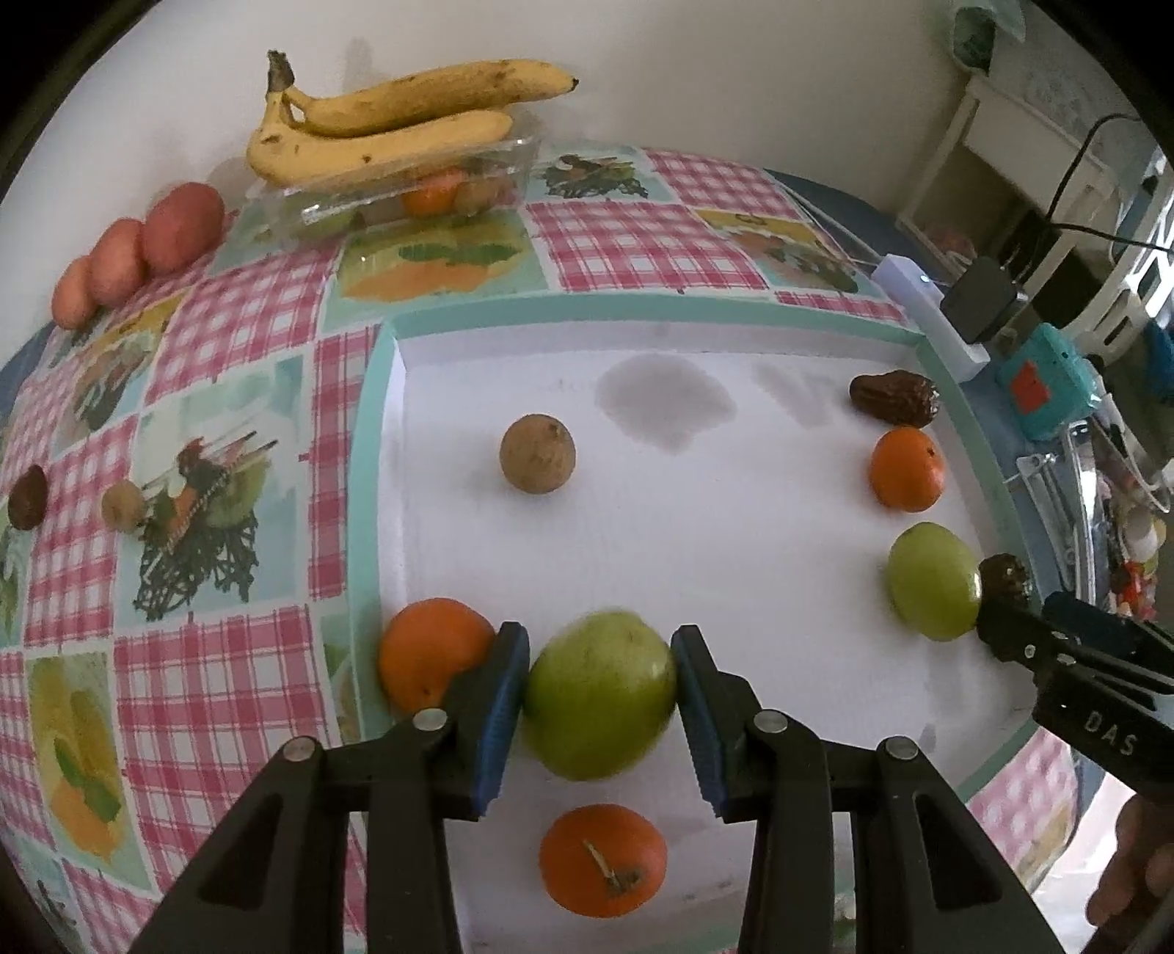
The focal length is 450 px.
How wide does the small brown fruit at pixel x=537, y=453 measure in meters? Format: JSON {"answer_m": 0.025}
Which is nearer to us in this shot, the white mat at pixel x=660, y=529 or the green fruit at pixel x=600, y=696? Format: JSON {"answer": "green fruit"}
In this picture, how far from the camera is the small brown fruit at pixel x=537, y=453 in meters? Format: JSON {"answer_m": 0.140}
